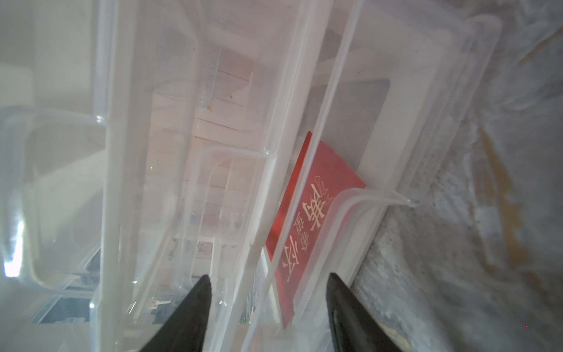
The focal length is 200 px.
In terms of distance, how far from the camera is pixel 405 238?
0.099m

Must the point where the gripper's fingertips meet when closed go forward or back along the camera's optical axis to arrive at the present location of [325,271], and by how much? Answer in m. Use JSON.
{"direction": "forward", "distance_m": 0.051}

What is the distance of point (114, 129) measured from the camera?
0.235 ft

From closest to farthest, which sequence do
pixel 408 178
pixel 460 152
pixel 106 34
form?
pixel 106 34 → pixel 460 152 → pixel 408 178

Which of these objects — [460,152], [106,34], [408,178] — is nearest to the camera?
[106,34]

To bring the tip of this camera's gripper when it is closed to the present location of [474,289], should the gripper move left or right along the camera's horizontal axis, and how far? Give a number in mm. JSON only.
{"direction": "right", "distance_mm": 74}

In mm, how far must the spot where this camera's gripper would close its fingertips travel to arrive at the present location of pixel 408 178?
87

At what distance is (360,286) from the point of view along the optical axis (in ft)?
0.396

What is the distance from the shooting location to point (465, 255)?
2.98 inches

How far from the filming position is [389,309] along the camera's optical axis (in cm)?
10.0

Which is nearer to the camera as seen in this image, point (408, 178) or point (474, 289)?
point (474, 289)

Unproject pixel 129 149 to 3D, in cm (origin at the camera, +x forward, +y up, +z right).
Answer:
(7.9, 0.9, -5.7)

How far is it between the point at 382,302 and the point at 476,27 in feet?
0.418

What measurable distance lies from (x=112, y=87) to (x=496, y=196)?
138 millimetres

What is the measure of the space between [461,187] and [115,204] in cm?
14.4

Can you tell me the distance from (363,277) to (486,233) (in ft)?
0.215

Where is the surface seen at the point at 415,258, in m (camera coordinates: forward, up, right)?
(0.093, -0.037, 0.069)

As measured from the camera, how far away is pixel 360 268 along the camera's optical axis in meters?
0.123

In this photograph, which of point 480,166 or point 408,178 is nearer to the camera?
point 480,166

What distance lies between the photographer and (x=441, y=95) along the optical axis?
9.4 cm

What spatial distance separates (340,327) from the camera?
3.18 inches

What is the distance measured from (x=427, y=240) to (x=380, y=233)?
26mm

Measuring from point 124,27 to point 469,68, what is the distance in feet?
0.438

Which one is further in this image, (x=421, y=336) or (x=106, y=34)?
(x=421, y=336)

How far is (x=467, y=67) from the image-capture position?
86 millimetres

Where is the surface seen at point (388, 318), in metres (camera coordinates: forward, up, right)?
(0.100, -0.069, 0.060)

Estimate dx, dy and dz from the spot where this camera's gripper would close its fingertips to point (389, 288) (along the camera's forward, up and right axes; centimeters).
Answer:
(0.7, -0.5, 6.2)
